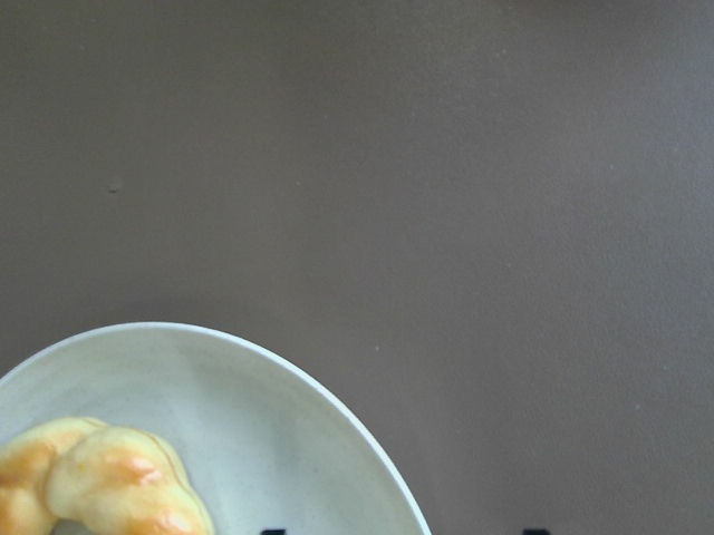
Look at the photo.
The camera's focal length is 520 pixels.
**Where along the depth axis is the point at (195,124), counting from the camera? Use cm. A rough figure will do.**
approximately 21 centimetres

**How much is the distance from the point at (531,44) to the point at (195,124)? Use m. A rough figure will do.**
approximately 0.13 metres

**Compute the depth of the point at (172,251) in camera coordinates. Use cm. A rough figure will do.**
approximately 20 centimetres

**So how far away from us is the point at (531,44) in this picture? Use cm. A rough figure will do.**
approximately 18 centimetres

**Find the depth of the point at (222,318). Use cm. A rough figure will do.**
approximately 19 centimetres

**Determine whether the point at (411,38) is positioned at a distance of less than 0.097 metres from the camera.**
no

